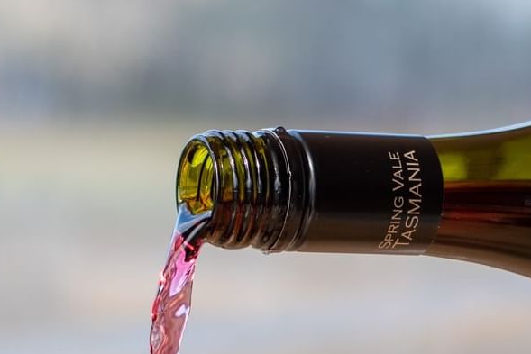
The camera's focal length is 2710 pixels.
For my lab report, what is the width of the bottle neck?
3 cm.
Check the length of the bottle neck.
1) 10 cm
2) 7 cm
3) 16 cm
4) 5 cm
2
How far does the camera sit from the bottle neck?
1) 70 cm
2) 130 cm
1
